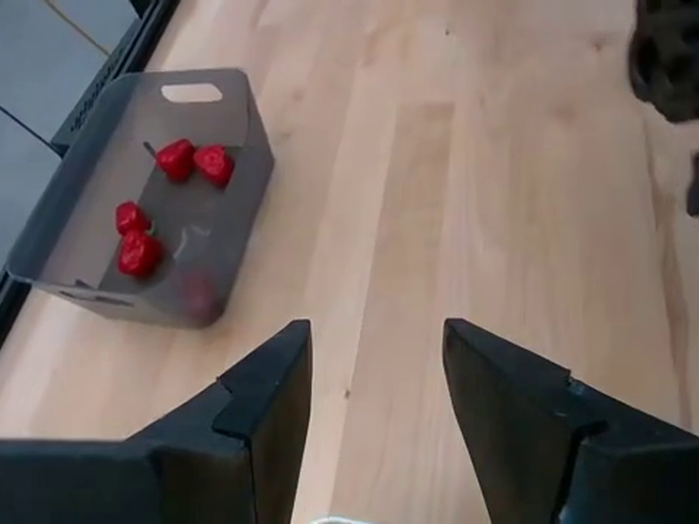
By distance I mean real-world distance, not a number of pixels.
The point at x=267, y=219 and the point at x=555, y=152 sit about 23.0 cm from each other.
The estimated depth of the point at x=50, y=233 from the camera is 33.9 cm.
The distance from the camera to the point at x=555, y=152 is 36.2 cm.
A string stretched from the point at x=293, y=192 to the point at x=584, y=418 would measure 35.1 cm.
The distance between the lens and the point at x=383, y=173 is 38.5 cm.
